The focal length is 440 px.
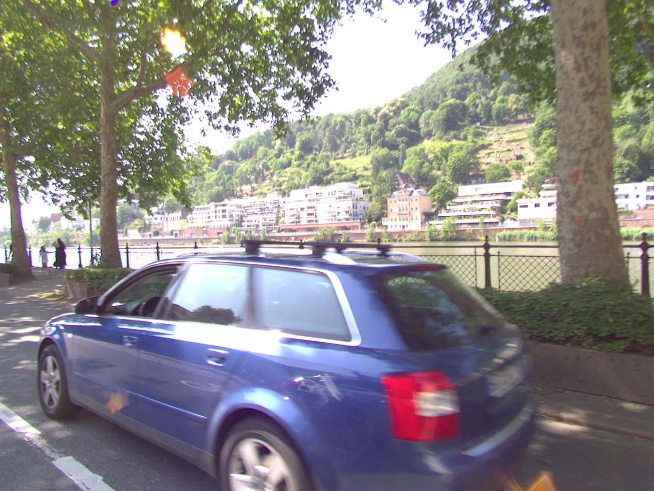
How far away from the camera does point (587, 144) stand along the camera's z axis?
4.87m

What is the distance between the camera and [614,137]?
4.83 m

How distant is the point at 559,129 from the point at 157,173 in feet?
55.8

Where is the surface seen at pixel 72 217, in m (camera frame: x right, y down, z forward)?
(-16.53, -1.79, 27.49)

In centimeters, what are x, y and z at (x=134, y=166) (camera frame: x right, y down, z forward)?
(-930, -367, 2062)

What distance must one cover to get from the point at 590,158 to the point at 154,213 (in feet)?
64.4

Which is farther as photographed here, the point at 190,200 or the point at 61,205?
the point at 61,205

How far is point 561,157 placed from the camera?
5.10 m

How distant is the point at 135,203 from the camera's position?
22218 millimetres

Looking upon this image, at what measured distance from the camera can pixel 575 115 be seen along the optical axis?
4.97 meters

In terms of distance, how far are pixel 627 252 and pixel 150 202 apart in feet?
63.9

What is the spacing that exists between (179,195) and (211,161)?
256 cm

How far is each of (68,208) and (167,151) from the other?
46.5 ft

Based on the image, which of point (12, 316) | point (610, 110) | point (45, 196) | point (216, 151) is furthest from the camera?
point (45, 196)

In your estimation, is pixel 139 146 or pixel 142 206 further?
pixel 142 206

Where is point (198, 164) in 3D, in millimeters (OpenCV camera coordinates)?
(-7019, -4284, 23428)

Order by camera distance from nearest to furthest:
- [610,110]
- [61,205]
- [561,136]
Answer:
[610,110] → [561,136] → [61,205]

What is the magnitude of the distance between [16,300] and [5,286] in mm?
4677

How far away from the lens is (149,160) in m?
19.2

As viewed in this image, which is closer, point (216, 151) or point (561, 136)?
point (561, 136)

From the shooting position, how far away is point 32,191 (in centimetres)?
3102

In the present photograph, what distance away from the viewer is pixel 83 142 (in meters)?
21.2

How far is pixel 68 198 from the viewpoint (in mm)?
27465
